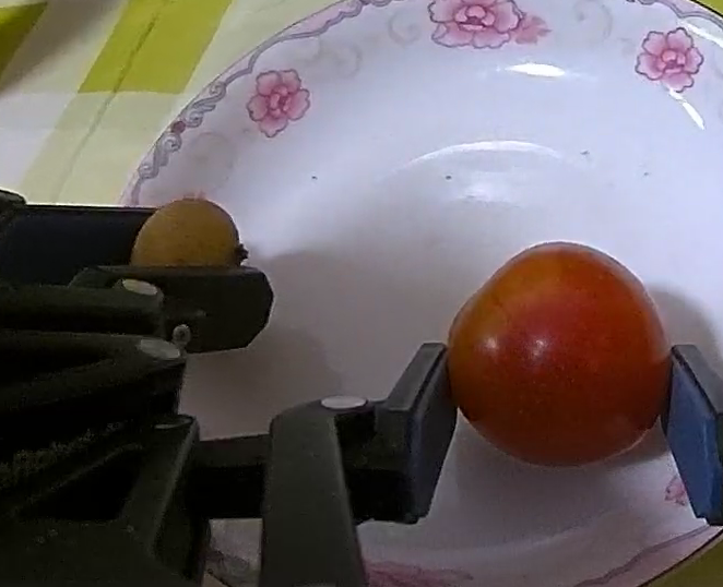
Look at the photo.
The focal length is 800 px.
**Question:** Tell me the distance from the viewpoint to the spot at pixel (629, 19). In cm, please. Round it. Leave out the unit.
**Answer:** 20

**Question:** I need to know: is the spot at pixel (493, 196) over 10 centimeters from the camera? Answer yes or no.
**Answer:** Yes.

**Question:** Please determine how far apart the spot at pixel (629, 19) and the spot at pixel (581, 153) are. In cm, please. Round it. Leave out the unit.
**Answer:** 4

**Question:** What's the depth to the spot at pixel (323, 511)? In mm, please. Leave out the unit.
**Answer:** 79

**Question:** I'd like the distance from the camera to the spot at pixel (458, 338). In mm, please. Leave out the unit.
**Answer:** 138

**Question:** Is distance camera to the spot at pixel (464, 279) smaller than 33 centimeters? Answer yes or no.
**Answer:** Yes.

